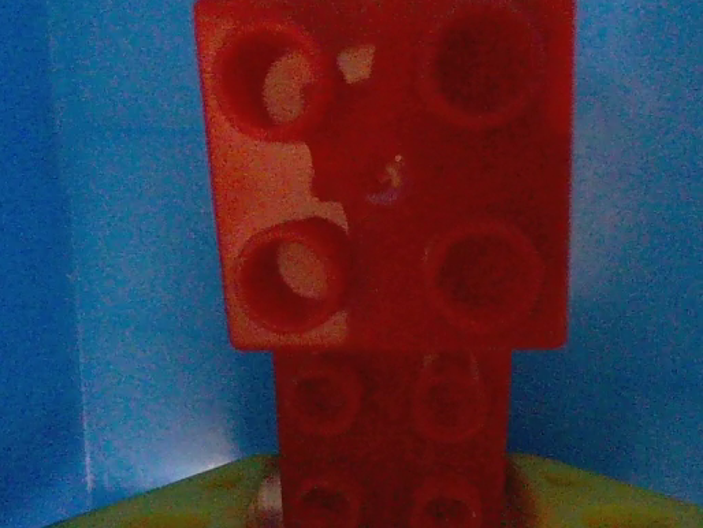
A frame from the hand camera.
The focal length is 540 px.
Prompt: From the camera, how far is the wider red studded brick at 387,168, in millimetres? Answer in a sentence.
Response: The estimated depth of the wider red studded brick at 387,168 from the camera is 45 millimetres.

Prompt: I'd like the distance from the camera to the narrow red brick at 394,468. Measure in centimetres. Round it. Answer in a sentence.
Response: Looking through the camera, the narrow red brick at 394,468 is about 7 centimetres away.

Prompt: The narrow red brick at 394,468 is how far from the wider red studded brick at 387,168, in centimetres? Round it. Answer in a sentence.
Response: In the real scene, the wider red studded brick at 387,168 and the narrow red brick at 394,468 are separated by 4 centimetres, point to point.

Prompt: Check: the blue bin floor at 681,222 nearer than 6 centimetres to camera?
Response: no

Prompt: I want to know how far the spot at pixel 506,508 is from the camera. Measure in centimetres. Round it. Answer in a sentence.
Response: From the viewpoint of this photo, the spot at pixel 506,508 is 8 centimetres away.

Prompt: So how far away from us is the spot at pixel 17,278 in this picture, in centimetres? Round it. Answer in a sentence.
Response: The spot at pixel 17,278 lies at roughly 9 centimetres from the camera.

